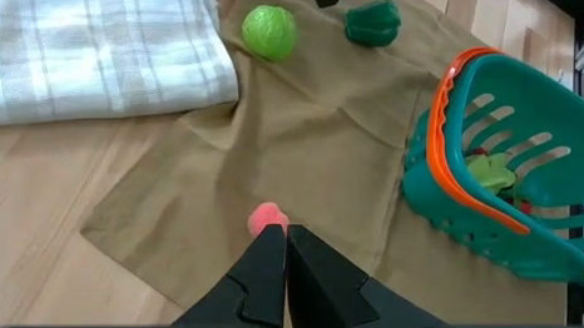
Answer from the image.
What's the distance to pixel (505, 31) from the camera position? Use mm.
593 mm.
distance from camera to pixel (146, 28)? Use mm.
324 mm.
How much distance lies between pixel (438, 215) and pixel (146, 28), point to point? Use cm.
30.3 cm.
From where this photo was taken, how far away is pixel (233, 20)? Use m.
0.391 m.
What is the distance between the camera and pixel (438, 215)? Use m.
0.382 m.
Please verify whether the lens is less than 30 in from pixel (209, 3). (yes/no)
Yes.
